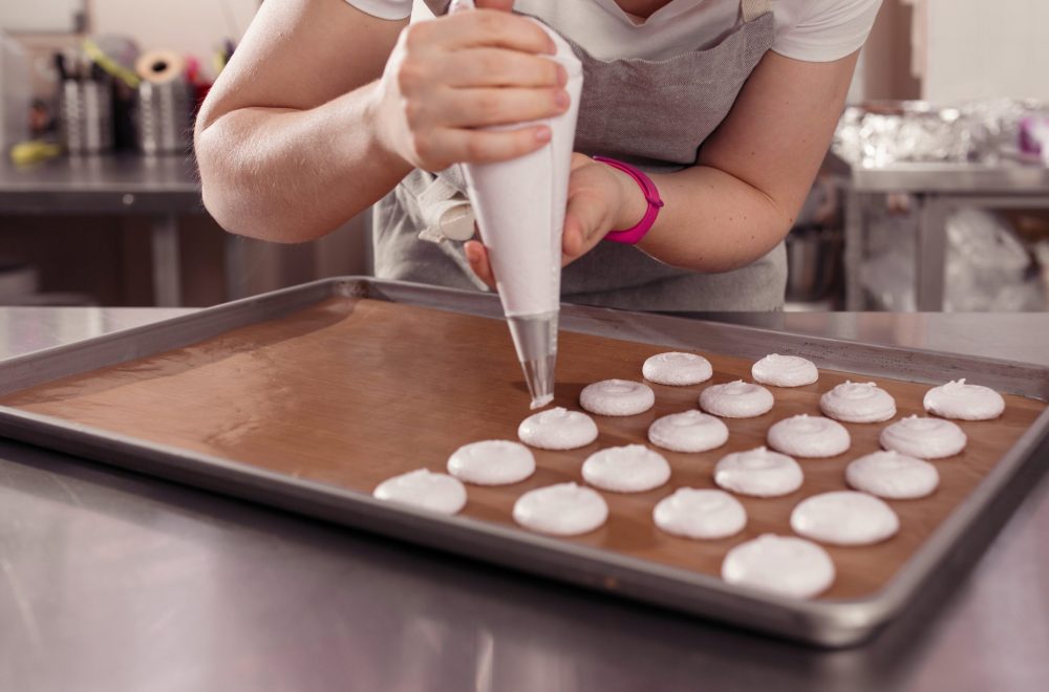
The image puts the point at 359,562 at a depth of 83 cm.
The image puts the pink watch at 649,197 at a depth of 110 cm.
The image puts the point at 789,31 at a depth of 117 cm.
The image puts the point at 797,431 at a depth of 95 cm.
The image puts the point at 658,108 at a depth of 119 cm.
The estimated distance from the point at 789,31 to the pink watch at 649,197 is 16 cm.
Taking depth into account, the point at 797,431 and the point at 658,108 are 32 cm apart.
